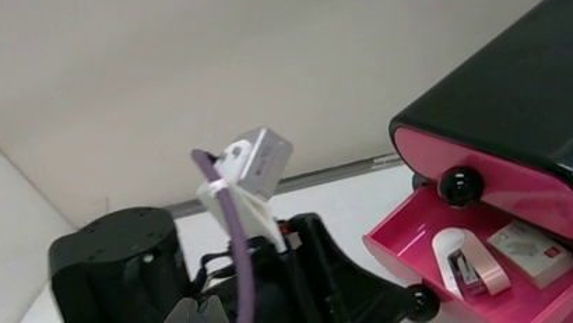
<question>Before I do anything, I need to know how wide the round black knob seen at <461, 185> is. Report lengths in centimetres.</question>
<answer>Best guess: 2.8 centimeters.</answer>
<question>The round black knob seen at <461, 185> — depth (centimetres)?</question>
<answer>It's about 36.4 centimeters away.</answer>
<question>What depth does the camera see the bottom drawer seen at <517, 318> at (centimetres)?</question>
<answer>Roughly 36.5 centimeters from the viewpoint.</answer>
